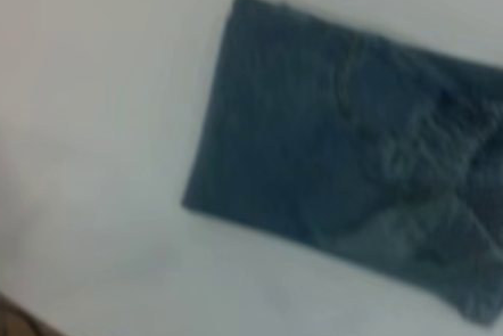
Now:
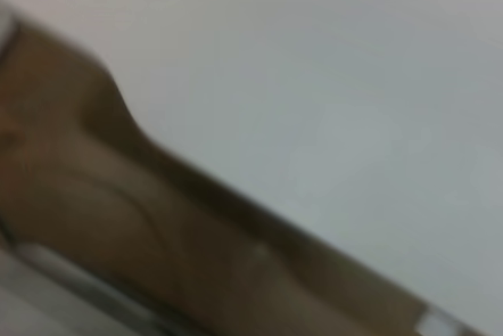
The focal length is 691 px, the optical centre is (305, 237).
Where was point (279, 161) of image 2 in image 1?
out of view
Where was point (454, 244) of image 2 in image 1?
out of view
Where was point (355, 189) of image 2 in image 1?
out of view
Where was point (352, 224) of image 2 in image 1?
out of view
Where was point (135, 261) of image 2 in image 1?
out of view
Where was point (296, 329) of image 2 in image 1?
out of view
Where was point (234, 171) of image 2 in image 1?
out of view
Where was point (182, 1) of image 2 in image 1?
out of view
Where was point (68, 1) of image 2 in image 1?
out of view
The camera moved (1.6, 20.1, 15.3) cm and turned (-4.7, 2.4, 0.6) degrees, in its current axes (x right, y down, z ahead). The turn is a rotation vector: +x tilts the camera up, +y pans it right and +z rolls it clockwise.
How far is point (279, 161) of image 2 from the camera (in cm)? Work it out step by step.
Same point in image 1: out of view, so can't triangulate
Depth ≈ 35.8 cm
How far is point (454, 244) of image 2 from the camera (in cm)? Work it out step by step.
Same point in image 1: out of view, so can't triangulate
Depth ≈ 35.0 cm
